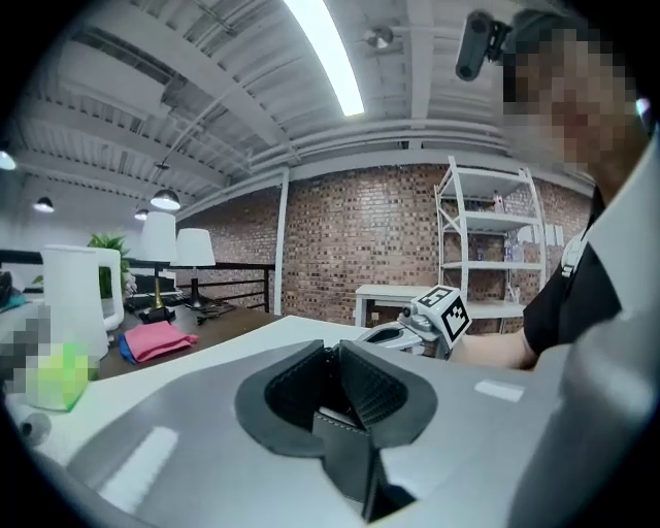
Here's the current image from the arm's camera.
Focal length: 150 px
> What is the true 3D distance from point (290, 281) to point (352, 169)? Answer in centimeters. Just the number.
188.6
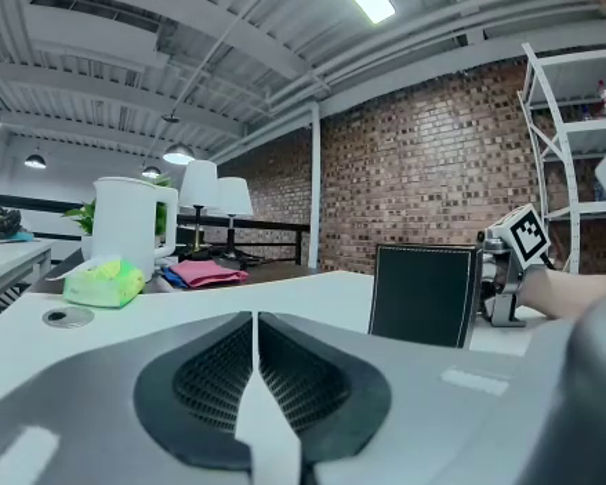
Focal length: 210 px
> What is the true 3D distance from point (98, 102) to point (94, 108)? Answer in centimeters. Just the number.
29.8
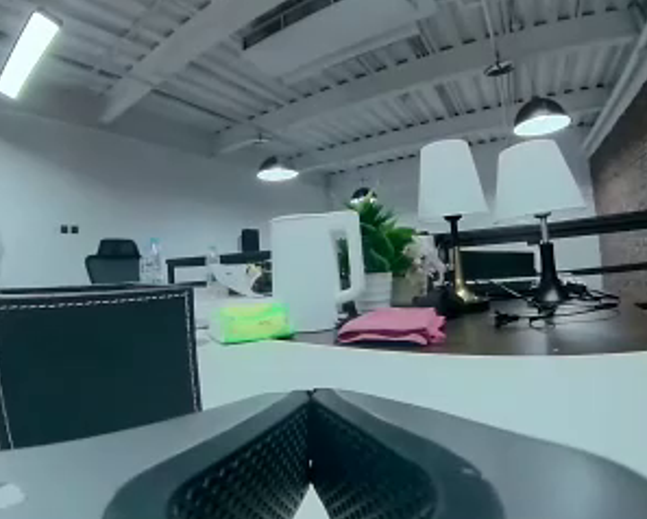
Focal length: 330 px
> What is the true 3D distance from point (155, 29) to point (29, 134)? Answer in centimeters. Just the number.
179.5
